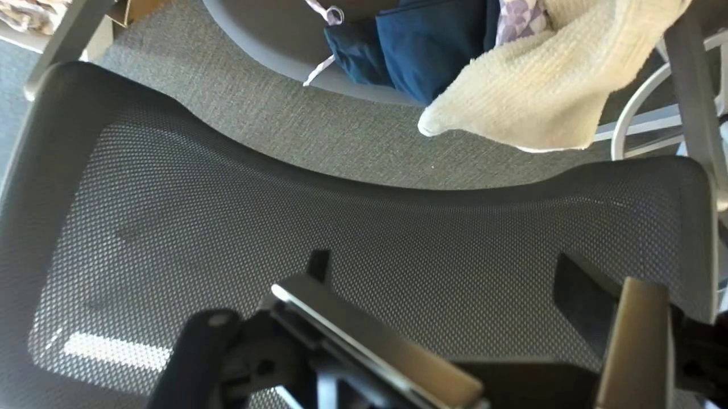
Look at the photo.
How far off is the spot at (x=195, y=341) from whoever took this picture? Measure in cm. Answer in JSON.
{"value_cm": 9.2}
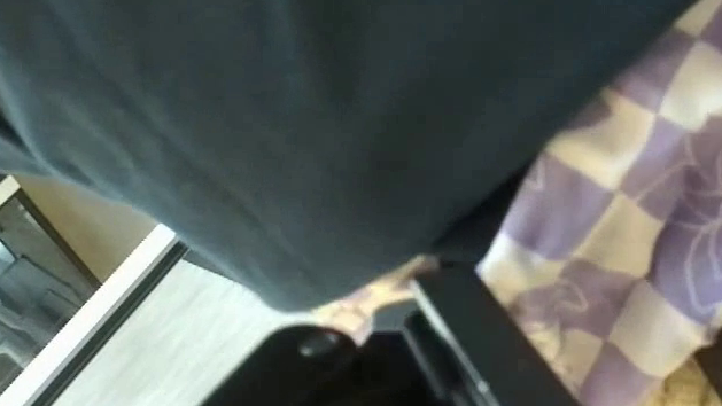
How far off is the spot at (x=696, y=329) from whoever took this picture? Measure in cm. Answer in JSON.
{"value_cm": 14.0}
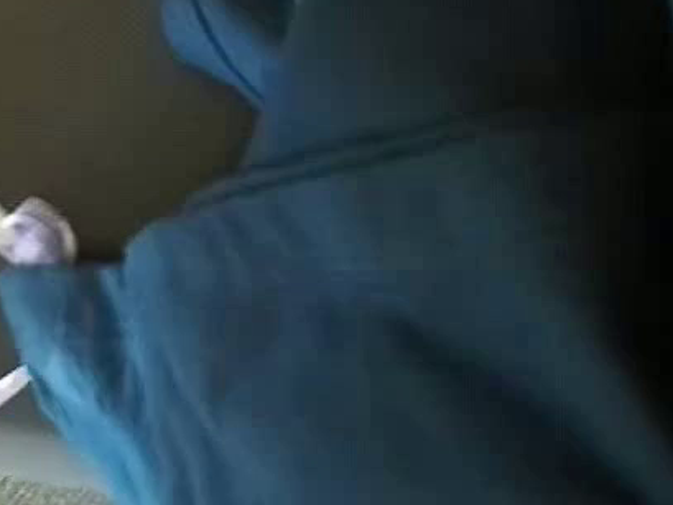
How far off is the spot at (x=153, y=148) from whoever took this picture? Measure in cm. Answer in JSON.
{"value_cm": 33.4}
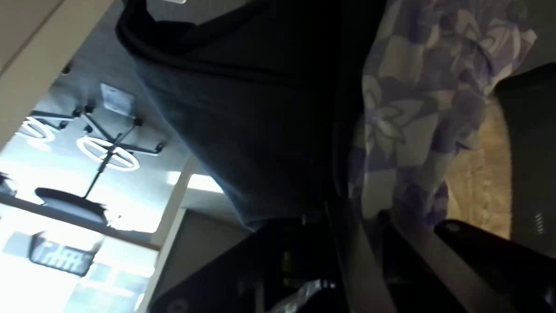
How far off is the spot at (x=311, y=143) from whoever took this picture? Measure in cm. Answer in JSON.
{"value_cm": 15.4}
